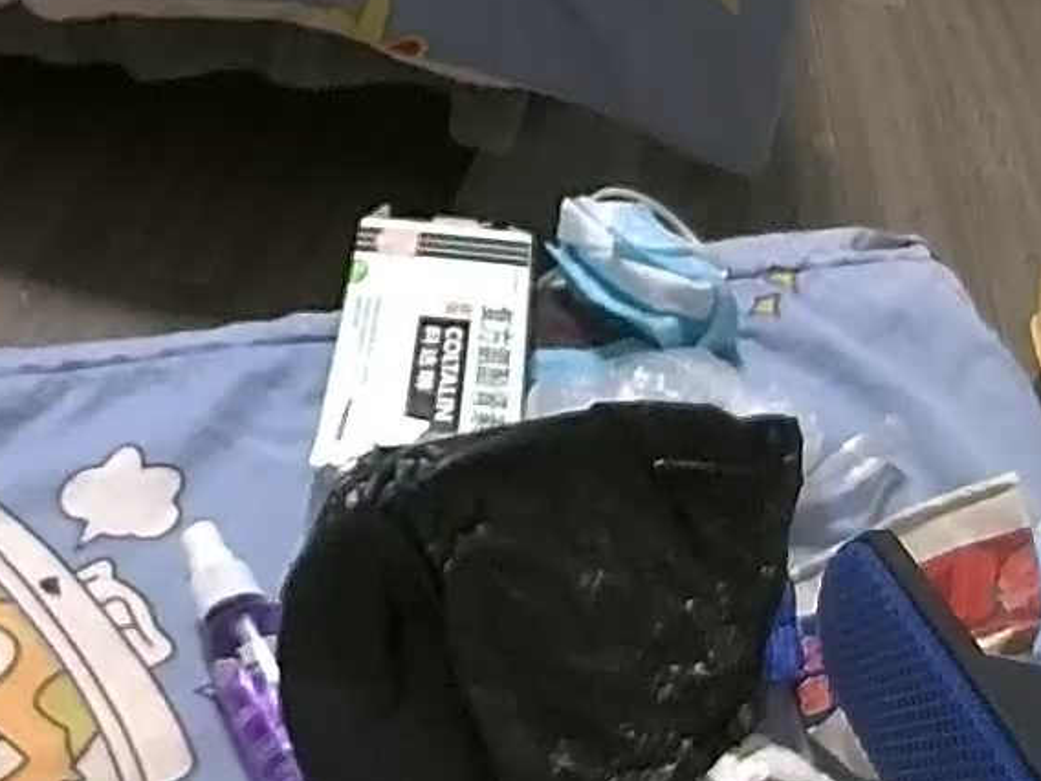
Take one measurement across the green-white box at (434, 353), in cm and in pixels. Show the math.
Physical span ~ 7.3 cm
Edge pixels: (336, 337), (528, 369)
Apparent span = sqrt((528 - 336)**2 + (369 - 337)**2) = 195 px
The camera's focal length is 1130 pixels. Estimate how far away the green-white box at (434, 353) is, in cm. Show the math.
Depth = focal length * physical span / apparent span = 1130 * 7.3 / 195 = 42.3 cm
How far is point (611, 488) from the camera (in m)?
0.29
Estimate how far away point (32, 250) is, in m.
0.85
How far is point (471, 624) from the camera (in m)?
0.27
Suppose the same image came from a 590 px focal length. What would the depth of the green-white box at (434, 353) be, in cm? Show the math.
Depth = focal length * physical span / apparent span = 590 * 7.3 / 195 = 22.1 cm
